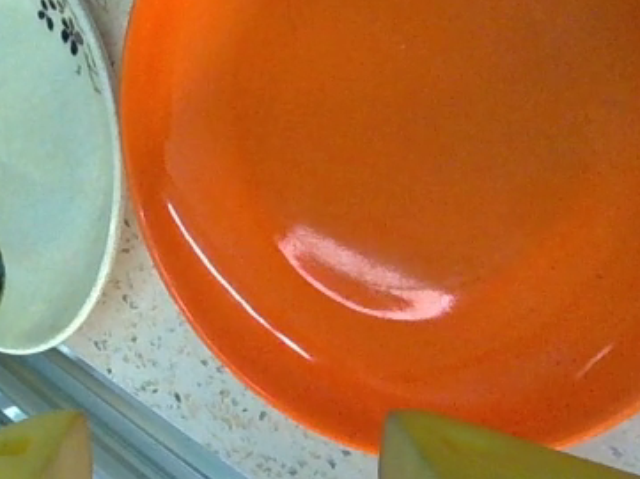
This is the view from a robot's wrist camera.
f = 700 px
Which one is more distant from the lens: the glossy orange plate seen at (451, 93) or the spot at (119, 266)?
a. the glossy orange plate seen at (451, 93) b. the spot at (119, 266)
b
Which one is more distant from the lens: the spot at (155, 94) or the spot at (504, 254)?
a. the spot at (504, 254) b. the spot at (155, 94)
b
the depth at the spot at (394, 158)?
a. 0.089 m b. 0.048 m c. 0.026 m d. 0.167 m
d
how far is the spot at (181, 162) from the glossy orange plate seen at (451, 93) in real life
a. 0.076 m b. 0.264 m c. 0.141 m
a
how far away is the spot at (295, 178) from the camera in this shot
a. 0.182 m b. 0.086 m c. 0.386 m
a
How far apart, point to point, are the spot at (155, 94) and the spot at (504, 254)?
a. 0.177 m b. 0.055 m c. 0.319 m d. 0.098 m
d
